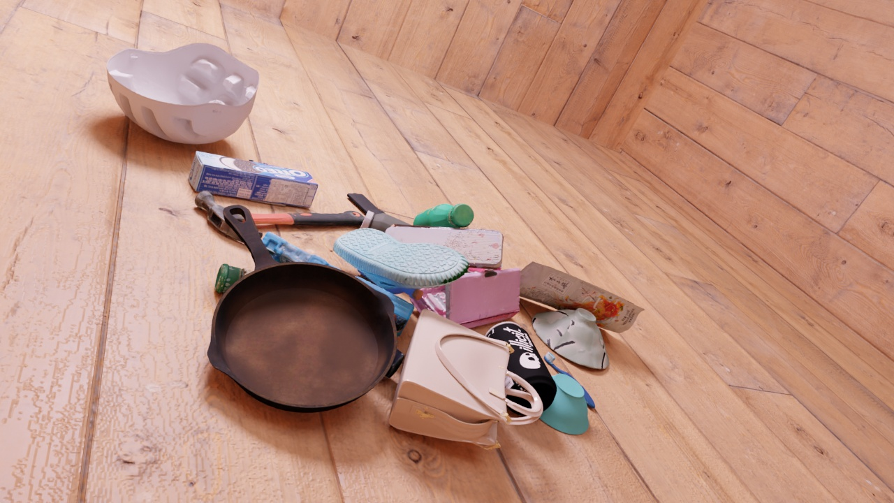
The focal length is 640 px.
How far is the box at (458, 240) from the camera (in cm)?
118.0
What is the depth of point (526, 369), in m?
0.96
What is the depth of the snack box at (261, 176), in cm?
118.7
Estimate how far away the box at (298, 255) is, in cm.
100.8
